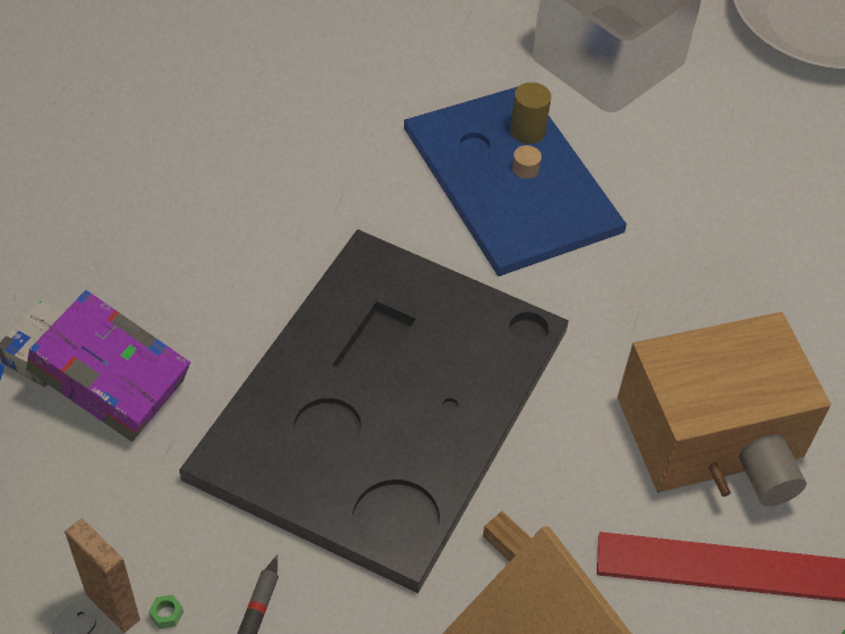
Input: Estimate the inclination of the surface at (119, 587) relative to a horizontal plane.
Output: 90 deg
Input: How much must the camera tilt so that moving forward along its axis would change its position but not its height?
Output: 53 deg
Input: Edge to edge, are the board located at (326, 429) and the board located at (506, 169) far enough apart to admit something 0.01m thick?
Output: yep
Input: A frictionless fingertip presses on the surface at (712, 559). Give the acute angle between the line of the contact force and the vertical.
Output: 0 deg
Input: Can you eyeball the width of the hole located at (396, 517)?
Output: 0.05m
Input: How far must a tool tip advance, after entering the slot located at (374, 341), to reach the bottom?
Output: 0.01m
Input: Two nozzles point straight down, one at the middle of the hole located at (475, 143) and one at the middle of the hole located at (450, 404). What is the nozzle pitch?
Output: 0.24m
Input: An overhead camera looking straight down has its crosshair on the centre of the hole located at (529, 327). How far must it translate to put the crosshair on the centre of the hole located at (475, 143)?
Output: 0.17m
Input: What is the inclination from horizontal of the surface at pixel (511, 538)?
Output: 1 deg
